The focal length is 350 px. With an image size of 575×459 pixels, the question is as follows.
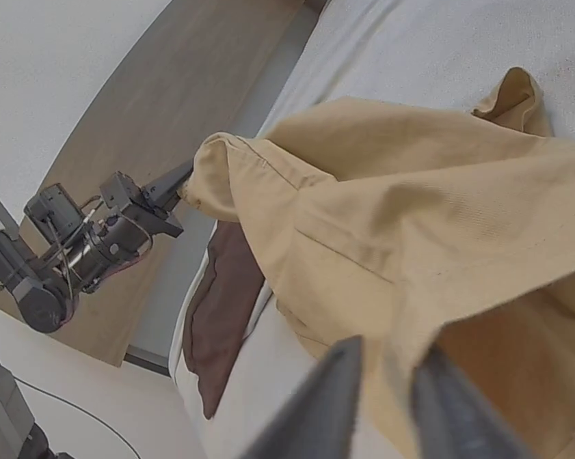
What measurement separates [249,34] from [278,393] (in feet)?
3.734

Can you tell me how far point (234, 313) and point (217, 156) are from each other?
276 mm

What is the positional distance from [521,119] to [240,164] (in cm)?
21.2

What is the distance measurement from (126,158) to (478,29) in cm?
95.9

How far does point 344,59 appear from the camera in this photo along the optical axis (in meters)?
0.655

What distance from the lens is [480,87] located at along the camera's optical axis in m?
0.265

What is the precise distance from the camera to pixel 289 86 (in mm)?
1027

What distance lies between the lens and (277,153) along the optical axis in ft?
0.909

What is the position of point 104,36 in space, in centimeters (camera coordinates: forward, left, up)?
(100.7, 62.1, 57.4)

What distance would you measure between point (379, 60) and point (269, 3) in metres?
0.897

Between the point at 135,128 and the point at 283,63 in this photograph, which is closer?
the point at 135,128

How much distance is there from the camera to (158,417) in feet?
2.813

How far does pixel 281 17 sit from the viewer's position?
1180 millimetres

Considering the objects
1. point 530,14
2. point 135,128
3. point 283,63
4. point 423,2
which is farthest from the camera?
point 283,63

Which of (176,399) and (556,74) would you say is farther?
(176,399)

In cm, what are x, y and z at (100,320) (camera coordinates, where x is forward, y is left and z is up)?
(93.8, 50.1, -25.2)

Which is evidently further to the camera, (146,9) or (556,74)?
(146,9)

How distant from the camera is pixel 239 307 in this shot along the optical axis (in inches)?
21.36

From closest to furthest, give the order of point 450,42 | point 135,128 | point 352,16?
point 450,42, point 352,16, point 135,128

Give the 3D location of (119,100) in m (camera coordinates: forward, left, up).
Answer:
(0.991, 0.513, 0.355)

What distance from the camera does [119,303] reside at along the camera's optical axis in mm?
960

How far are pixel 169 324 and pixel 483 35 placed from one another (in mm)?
1012

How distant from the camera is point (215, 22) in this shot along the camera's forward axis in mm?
1099
